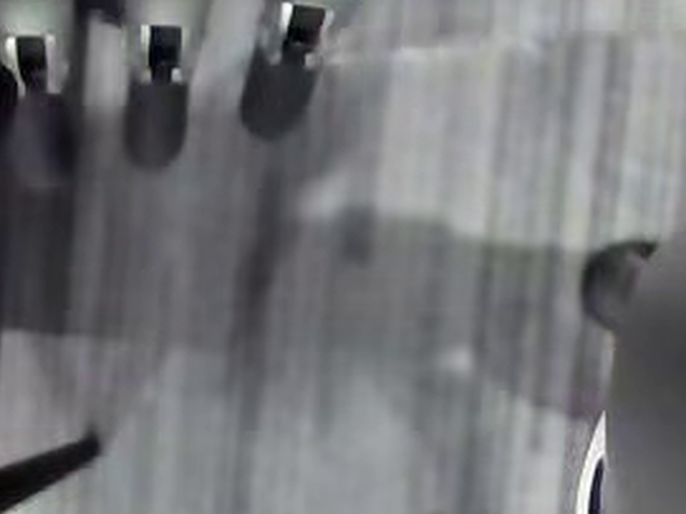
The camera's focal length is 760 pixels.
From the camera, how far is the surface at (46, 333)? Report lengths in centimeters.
About 64.2cm.

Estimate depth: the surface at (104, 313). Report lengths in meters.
About 0.636m.

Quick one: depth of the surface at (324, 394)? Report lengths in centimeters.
About 60.7cm.

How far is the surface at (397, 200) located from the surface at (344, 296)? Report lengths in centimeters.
About 8.3cm.

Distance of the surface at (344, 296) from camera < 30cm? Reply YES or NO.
NO.

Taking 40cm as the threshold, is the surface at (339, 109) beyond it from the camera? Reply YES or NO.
YES.

